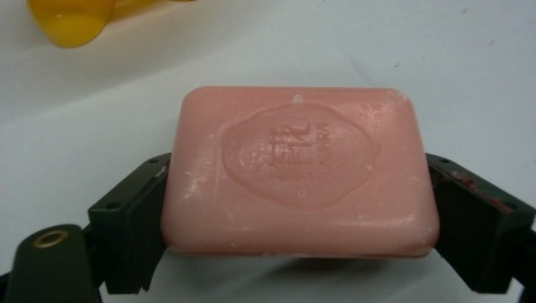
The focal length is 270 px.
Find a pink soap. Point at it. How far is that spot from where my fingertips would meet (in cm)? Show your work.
Where the fingertips would meet: pixel (292, 167), depth ≈ 11.2 cm
Pink soap: pixel (298, 181), depth ≈ 7.1 cm
Ahead = object depth - fingertip depth = 7.1 - 11.2 = -4.1 cm
Right of the fingertips ≈ -0.2 cm
Down from the fingertips ≈ 0.1 cm
Total distance = sqrt(ahead^2 + right^2 + down^2) = sqrt((-4.1)^2 + (-0.2)^2 + 0.1^2) = 4.1 cm
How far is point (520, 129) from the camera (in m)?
0.114
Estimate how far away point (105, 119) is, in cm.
11.4
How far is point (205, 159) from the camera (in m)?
0.074
